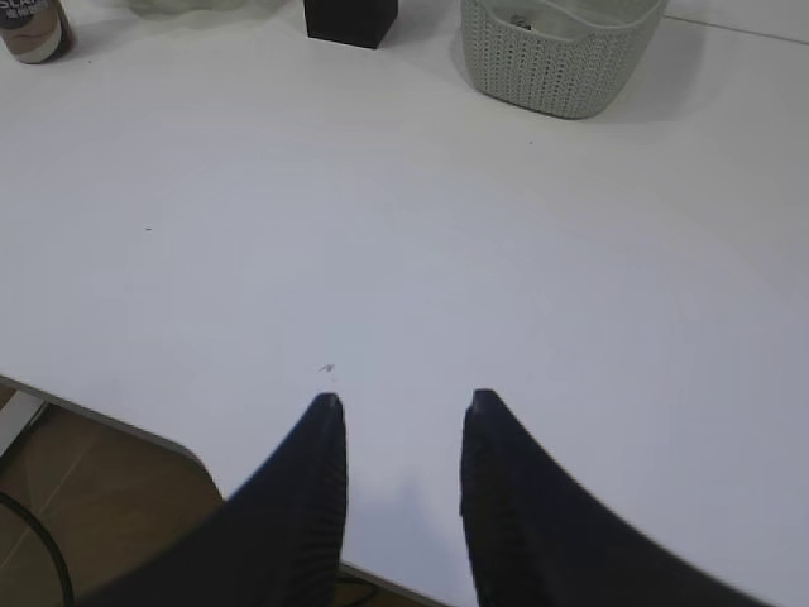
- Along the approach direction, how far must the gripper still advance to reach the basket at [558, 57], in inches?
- 15.8 in
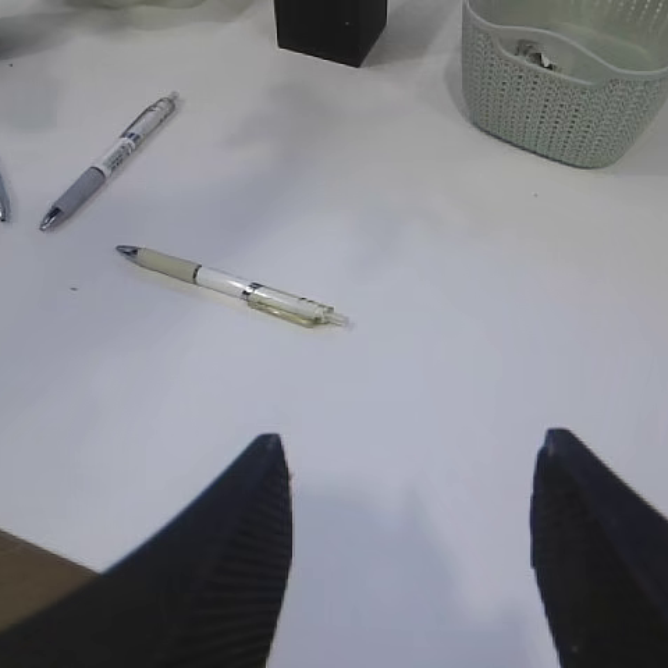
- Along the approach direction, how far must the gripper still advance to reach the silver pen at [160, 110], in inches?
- 16.3 in
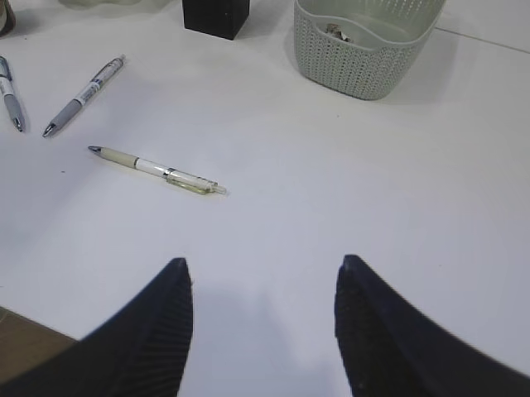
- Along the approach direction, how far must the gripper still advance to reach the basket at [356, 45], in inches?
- 13.8 in
